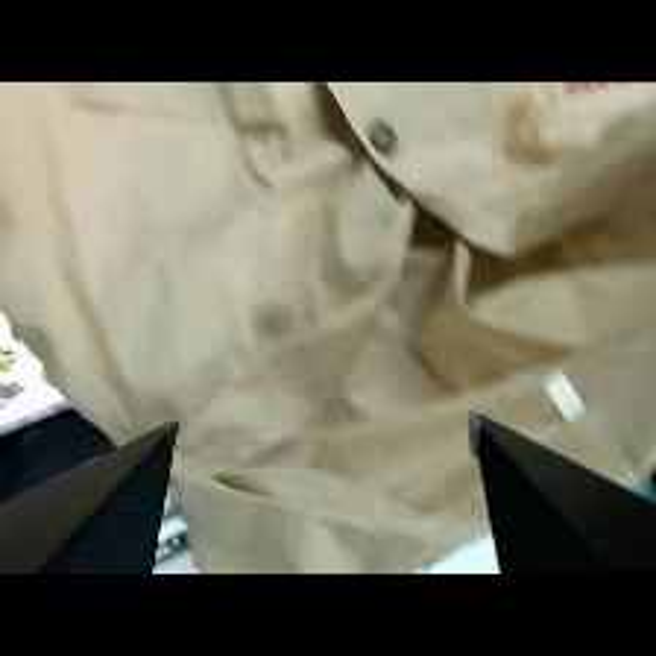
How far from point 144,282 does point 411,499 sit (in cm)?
20.6

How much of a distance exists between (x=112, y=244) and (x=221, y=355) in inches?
3.53

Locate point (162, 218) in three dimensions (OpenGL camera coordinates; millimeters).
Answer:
(-85, 72, -415)

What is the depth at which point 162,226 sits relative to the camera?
0.415m

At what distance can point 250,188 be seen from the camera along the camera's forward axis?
1.437 feet

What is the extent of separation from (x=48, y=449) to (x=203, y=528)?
99 millimetres

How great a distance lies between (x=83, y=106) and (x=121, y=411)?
175 millimetres

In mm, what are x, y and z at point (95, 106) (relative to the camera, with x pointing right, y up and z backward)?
(-121, 133, -403)

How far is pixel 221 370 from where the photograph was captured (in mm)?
422

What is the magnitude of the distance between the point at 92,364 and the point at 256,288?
106mm

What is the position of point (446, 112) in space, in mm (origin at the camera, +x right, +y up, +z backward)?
(94, 152, -472)

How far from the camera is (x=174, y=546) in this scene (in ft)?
1.397

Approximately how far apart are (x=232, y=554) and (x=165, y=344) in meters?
0.129

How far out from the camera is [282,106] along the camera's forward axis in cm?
43.7

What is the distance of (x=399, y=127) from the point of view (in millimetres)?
460

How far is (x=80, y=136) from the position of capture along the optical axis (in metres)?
0.399

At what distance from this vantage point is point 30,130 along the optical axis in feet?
1.263

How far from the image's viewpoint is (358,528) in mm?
414
